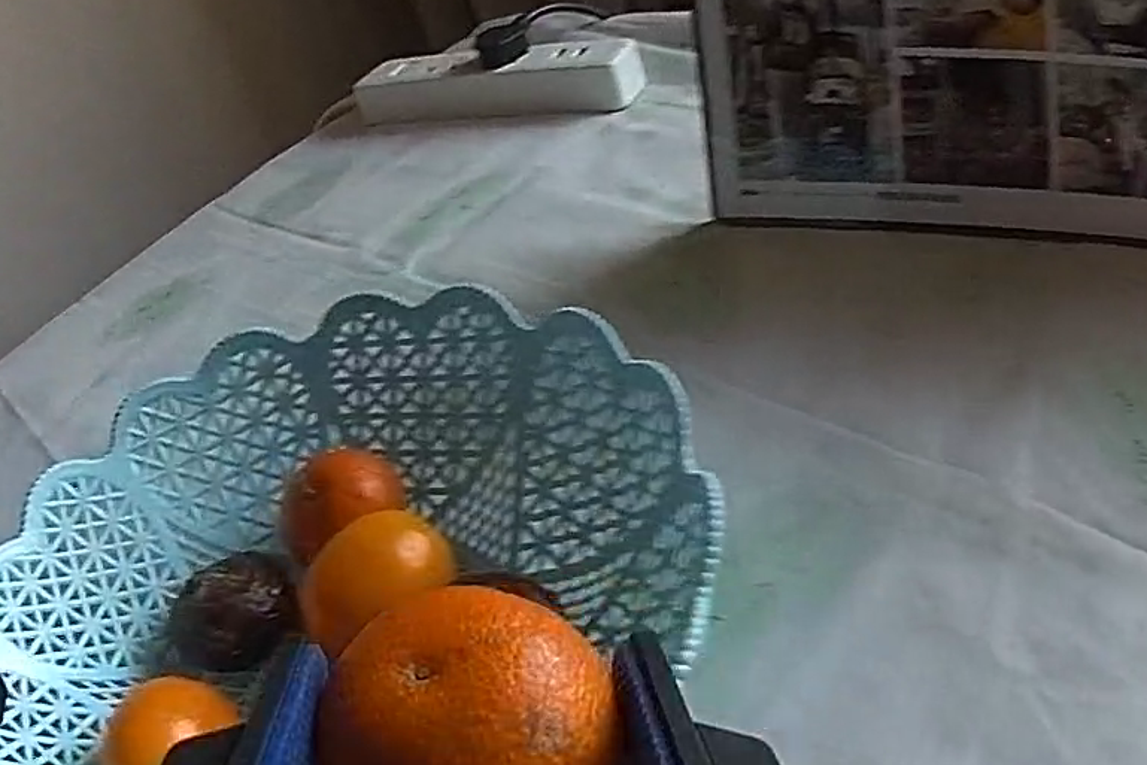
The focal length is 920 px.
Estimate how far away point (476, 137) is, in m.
0.513
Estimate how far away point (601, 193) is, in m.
0.427
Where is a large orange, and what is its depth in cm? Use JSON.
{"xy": [464, 716], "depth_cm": 10.1}
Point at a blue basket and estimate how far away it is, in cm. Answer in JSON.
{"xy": [548, 446], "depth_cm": 27.1}
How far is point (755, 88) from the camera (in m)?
0.345
